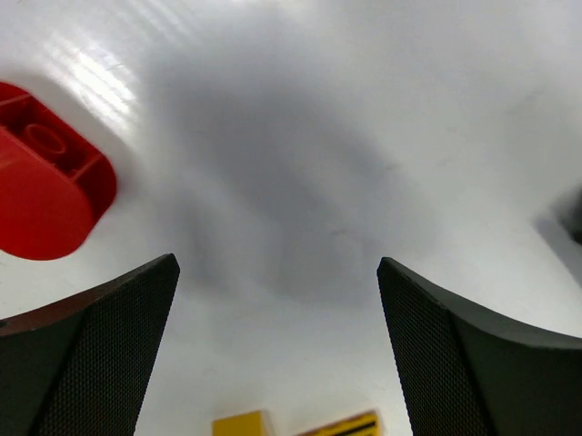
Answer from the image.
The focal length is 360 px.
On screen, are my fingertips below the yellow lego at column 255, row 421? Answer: no
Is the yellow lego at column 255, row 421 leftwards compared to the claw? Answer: yes
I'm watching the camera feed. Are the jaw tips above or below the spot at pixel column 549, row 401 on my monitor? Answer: above
